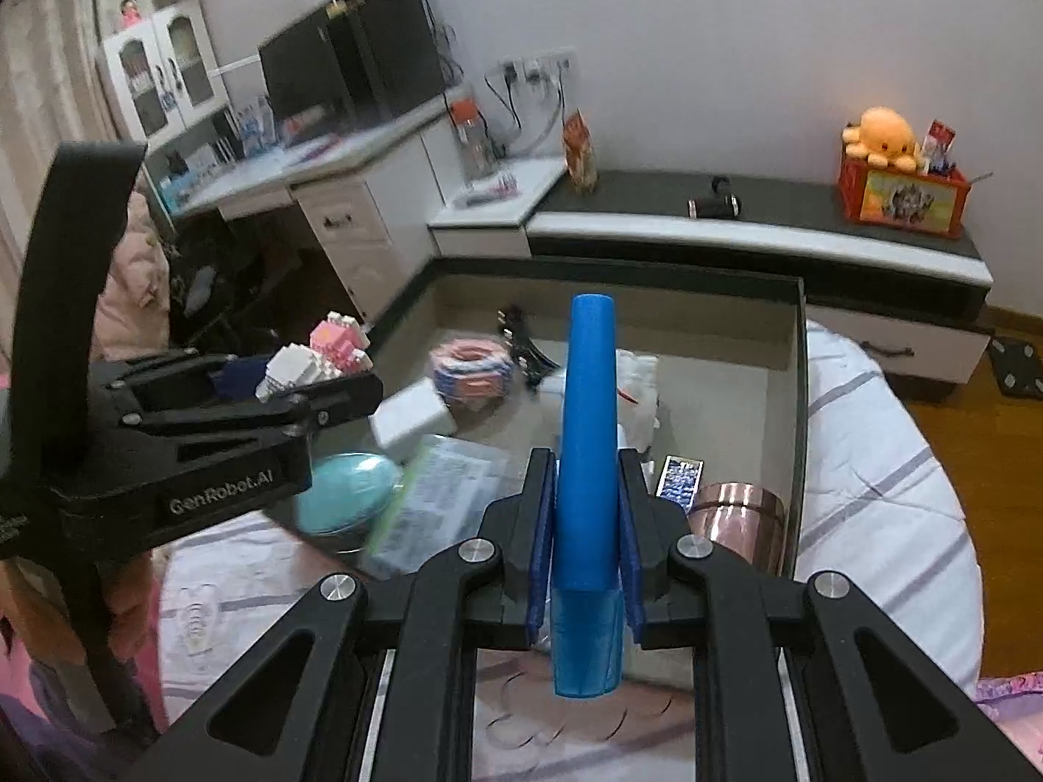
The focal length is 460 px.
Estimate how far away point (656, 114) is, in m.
1.123
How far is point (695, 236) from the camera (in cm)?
95.6
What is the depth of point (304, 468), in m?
0.107
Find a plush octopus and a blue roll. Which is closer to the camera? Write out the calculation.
Plush octopus: at (885, 140), depth ≈ 76.8 cm
Blue roll: at (587, 588), depth ≈ 9.2 cm
Compare the depths: 9.2 < 76.8
Answer: blue roll
